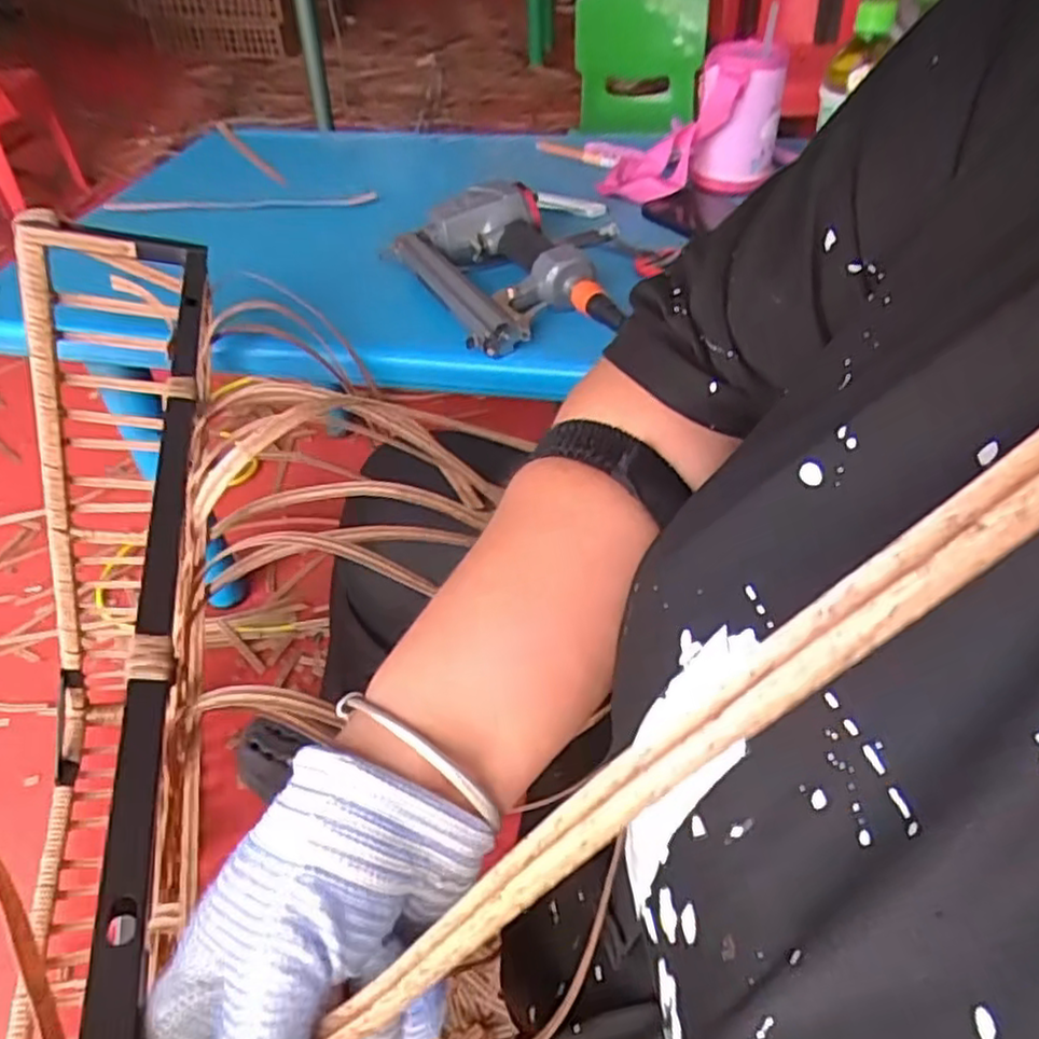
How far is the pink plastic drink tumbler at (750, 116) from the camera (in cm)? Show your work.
Edge pixels: (750, 39), (727, 194)
Real span ≈ 18.1 cm
Span in the image = sqrt((750 - 727)^2 + (194 - 39)^2) = 157 px
Focal length ≈ 770 px
Depth = focal length * real span / span in the image = 770 * 18.1 / 157 = 88.8 cm
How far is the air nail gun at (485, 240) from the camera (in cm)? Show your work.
Edge pixels: (492, 182), (615, 331)
Real span ≈ 18.1 cm
Span in the image = sqrt((615 - 492)^2 + (331 - 182)^2) = 193 px
Depth = focal length * real span / span in the image = 770 * 18.1 / 193 = 72.2 cm
